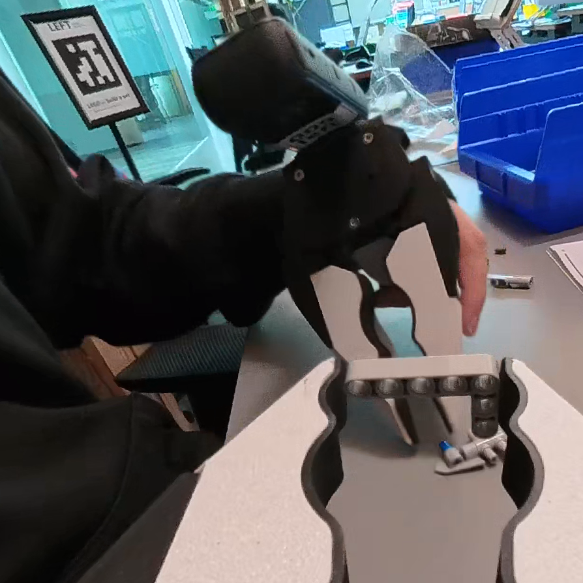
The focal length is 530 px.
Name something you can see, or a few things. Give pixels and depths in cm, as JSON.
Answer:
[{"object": "lego beam", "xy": [429, 383], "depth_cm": 12.2}, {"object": "grey tabletop", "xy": [575, 325], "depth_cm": 31.4}, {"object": "blue pin", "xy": [447, 448], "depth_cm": 24.0}]

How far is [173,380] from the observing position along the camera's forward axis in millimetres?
497

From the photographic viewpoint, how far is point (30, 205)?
427mm

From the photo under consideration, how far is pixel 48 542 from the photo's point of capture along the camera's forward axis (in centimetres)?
24.1

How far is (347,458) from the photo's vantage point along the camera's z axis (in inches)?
10.37

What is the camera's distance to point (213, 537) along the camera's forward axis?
78mm

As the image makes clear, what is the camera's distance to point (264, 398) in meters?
0.34

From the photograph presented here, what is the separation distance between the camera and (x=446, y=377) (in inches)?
4.76
